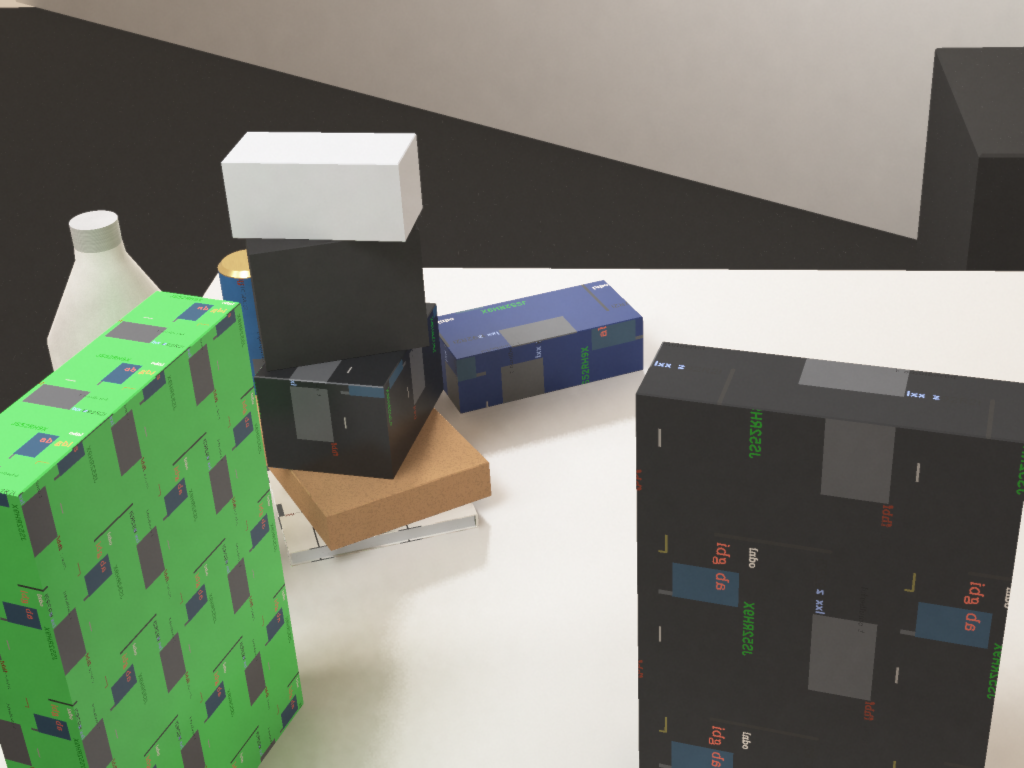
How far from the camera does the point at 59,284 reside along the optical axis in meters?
3.44

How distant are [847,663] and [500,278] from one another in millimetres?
808

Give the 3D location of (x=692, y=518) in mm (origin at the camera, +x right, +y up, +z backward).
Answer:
(96, -72, -798)

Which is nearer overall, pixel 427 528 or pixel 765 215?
pixel 427 528

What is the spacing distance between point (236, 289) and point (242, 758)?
18.90 inches

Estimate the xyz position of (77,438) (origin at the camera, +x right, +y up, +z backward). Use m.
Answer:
(-0.212, -0.027, -0.733)

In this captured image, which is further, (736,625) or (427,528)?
(427,528)

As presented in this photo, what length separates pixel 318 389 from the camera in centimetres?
112.7

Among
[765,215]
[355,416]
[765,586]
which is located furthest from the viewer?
[765,215]

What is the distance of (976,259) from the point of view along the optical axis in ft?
7.10

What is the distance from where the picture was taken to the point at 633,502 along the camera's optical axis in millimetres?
1191

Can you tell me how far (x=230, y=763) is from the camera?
3.020ft

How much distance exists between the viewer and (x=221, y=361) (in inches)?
33.20

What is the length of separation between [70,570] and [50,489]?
48 millimetres

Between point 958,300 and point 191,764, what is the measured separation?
906 millimetres

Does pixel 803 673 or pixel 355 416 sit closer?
pixel 803 673

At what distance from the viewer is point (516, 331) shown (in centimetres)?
133.2

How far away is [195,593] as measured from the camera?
33.57 inches

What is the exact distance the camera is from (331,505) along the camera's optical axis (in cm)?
112.8

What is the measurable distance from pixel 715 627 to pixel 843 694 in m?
0.08

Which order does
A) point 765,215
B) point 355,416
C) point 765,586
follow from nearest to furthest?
point 765,586, point 355,416, point 765,215

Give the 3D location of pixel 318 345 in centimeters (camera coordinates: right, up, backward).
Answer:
(-14.7, 2.9, -113.9)

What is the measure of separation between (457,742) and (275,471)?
0.34m
